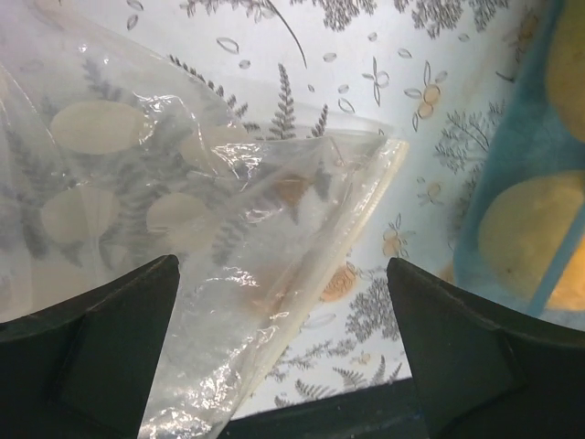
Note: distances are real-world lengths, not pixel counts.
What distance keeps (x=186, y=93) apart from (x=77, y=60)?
1.50 inches

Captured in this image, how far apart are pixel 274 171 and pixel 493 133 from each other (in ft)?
0.438

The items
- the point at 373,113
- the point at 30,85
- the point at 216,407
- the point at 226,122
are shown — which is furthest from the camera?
the point at 216,407

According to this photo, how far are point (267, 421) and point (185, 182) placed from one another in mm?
205

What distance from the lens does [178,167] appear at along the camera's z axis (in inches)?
6.02

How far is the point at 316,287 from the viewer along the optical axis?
0.217 m

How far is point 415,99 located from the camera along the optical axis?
17.7 centimetres

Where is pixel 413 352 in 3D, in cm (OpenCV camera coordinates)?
(4.3, 4.4, 12.0)

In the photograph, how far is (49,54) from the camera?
0.119 metres

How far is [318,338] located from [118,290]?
0.549 feet

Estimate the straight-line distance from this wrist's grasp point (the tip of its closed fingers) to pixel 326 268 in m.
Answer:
0.069

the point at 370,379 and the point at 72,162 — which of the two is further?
the point at 370,379

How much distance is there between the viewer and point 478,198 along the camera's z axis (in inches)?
8.86

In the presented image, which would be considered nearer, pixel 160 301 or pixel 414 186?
pixel 160 301

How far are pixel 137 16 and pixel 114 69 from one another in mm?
20

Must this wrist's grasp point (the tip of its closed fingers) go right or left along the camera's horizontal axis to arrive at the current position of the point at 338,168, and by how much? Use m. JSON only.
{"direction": "right", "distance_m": 0.028}

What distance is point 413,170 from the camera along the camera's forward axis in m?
0.199

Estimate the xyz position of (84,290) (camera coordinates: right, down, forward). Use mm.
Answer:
(-93, 31, 165)

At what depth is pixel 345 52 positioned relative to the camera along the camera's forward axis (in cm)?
15.3

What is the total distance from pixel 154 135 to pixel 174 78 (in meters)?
0.024

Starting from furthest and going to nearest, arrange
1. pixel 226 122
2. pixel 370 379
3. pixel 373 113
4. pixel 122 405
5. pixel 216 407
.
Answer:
pixel 370 379 → pixel 216 407 → pixel 373 113 → pixel 226 122 → pixel 122 405

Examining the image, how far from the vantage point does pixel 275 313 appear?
21.6cm

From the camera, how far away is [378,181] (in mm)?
194

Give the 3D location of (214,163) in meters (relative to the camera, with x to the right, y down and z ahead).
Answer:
(-0.031, -0.026, 0.157)

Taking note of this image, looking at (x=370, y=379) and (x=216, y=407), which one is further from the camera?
(x=370, y=379)

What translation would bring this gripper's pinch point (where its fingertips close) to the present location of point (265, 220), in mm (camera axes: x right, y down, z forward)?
(-9, -19, 32)

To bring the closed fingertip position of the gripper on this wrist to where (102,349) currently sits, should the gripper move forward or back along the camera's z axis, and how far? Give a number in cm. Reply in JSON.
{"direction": "back", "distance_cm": 6.0}
